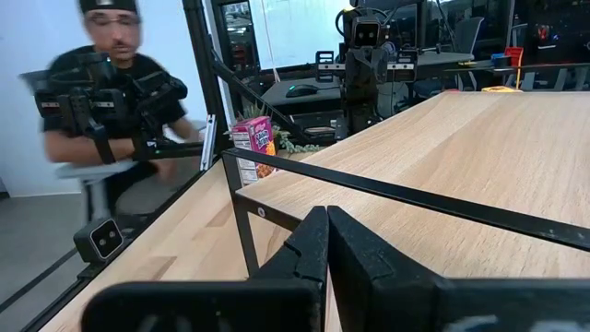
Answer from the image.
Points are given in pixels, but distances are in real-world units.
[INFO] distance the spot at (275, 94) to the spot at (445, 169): 102.8 cm
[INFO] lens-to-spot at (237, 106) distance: 76.1 cm
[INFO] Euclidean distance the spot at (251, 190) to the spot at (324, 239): 14.9 cm
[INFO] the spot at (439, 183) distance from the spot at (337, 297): 13.6 cm
